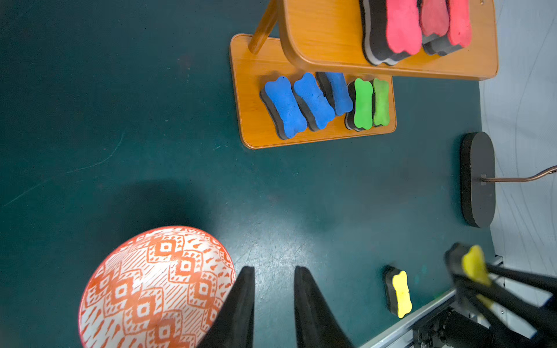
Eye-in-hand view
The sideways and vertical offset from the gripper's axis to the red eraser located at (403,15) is 87 millimetres right and 116 millimetres up.
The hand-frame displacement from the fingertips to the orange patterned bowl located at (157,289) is 120 millimetres left, 104 millimetres down and 62 millimetres forward.
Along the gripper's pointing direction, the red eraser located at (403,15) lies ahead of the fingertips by 100 millimetres.
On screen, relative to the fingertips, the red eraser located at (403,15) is higher.
